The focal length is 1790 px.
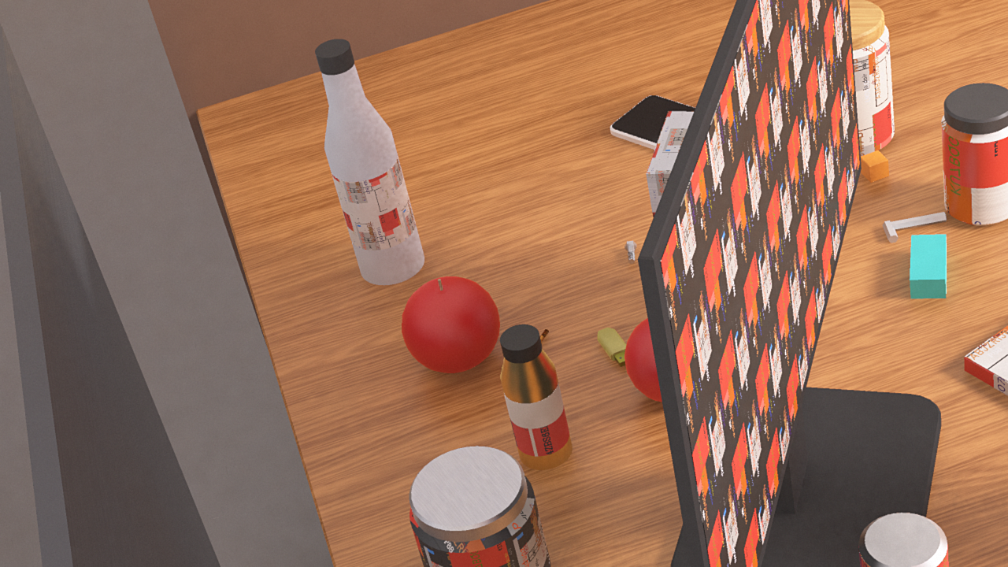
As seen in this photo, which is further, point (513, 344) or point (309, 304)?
point (309, 304)

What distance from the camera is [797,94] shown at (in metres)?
1.175

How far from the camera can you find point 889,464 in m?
1.315

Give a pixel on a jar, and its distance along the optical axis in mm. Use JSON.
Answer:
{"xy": [476, 512], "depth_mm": 1230}

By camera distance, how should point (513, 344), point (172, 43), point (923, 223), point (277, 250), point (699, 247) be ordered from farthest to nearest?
point (172, 43) → point (277, 250) → point (923, 223) → point (513, 344) → point (699, 247)

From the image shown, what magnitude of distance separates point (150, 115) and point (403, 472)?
2193mm

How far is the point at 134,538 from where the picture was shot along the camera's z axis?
1.544m

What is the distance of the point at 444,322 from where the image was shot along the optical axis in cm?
145.3

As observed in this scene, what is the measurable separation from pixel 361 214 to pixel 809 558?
525 mm

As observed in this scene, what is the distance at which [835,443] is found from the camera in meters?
1.342

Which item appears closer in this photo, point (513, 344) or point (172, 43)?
point (513, 344)

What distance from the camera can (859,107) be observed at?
159.7 cm

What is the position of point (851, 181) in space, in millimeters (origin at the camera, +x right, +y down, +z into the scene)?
(272, -80, 1402)

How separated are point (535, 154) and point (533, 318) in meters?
0.251

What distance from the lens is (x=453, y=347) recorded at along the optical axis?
145.6cm

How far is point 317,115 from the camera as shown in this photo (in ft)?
6.130

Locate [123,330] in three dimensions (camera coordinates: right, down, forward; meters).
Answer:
(-0.437, 0.054, 2.056)

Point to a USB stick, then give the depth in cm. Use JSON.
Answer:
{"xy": [613, 345], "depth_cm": 147.9}

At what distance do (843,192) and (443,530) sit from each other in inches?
16.12
